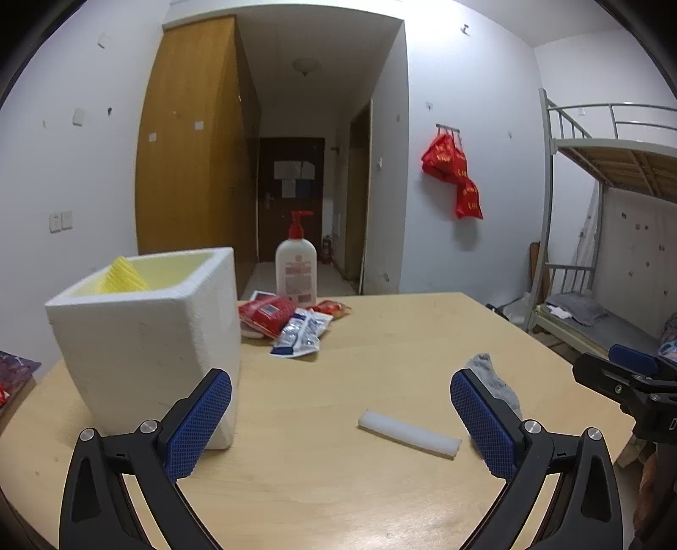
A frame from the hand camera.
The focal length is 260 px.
how far is it the foam box at (144, 338) to the spot at pixel (212, 116)

Approximately 1.759m

What depth would a depth sensor at the camera report for the spot at pixel (363, 164)?

Approximately 2.551m

The spot at pixel (303, 395) is how far from the spot at pixel (303, 149)?

Approximately 4.203m

Looking at this photo, what's the depth of the spot at pixel (303, 395)?

Approximately 0.298m

Can you tell how much farther the camera is from the spot at pixel (212, 116) than from the spot at pixel (133, 374)?

Approximately 1.094m

Can you see whether the foam box at (144, 338) or the spot at pixel (217, 405) is farther from the camera?

The foam box at (144, 338)

